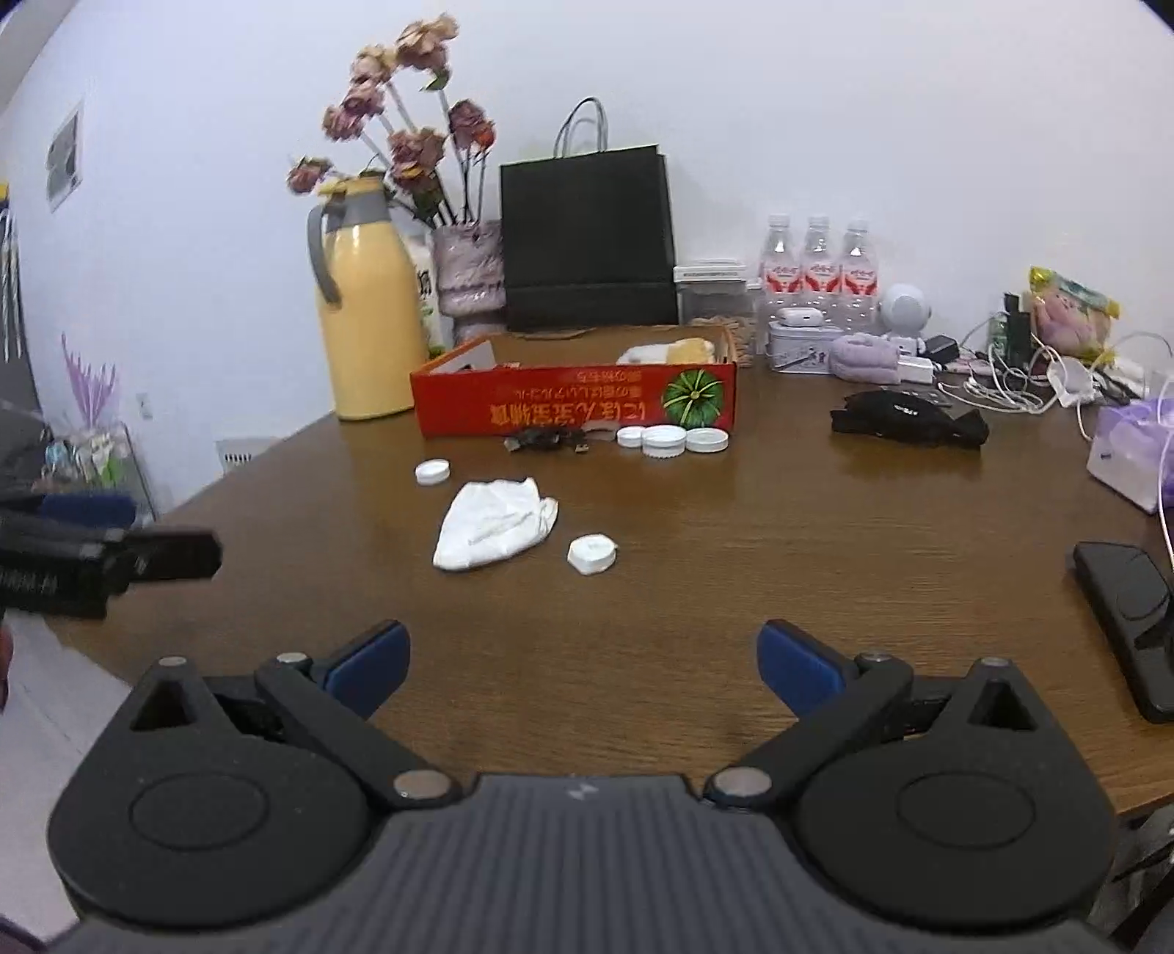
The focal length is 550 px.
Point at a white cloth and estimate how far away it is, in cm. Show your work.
Pixel: (495, 521)
Endpoints: (441, 528), (555, 519)
Span in pixels = sqrt((555 - 441)**2 + (528 - 519)**2) = 114 px
True span ~ 7.8 cm
Depth = focal length * true span / span in pixels = 550 * 7.8 / 114 = 37.6 cm
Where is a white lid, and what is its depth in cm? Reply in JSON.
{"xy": [434, 472], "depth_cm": 45.1}
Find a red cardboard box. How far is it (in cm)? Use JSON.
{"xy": [499, 382], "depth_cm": 51.2}
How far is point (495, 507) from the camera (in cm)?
37.4
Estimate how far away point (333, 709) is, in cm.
6.8
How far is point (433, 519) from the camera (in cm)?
39.5
